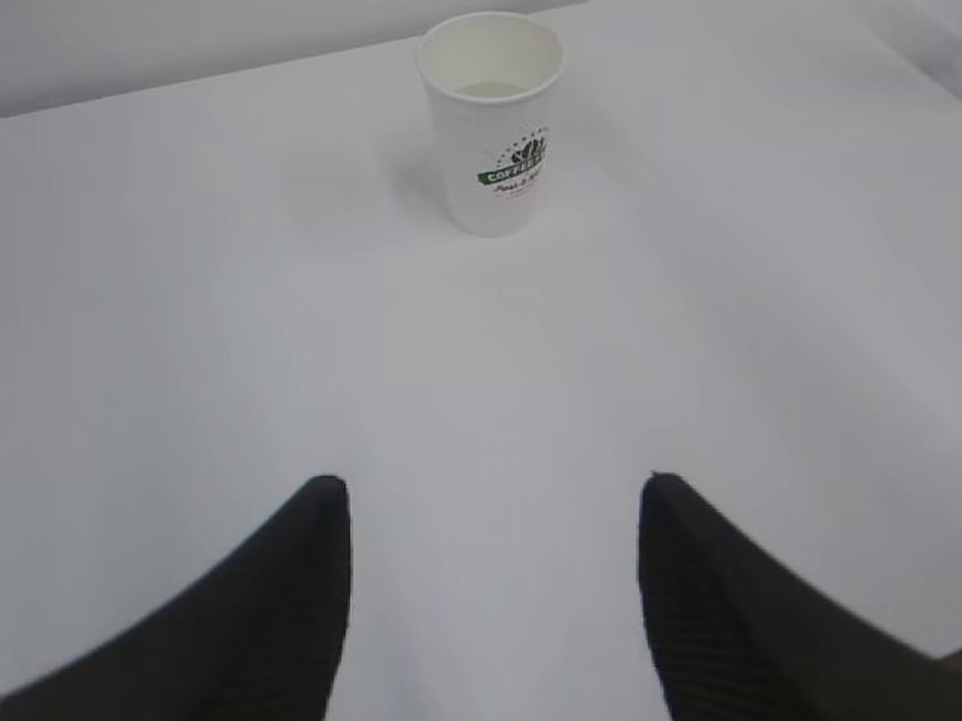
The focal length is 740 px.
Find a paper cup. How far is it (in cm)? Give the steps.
Location: (492, 119)
Edge pixels: (434, 136), (548, 112)
Span in pixels = sqrt((548 - 434)^2 + (136 - 112)^2) = 116 px
Real span: about 6.8 cm
Depth = focal length * real span / span in pixels = 740 * 6.8 / 116 = 43.4 cm
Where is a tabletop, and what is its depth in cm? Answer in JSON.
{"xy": [182, 299], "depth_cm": 45.5}
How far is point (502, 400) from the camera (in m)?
0.406
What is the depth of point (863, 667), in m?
0.069
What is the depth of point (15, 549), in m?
0.358
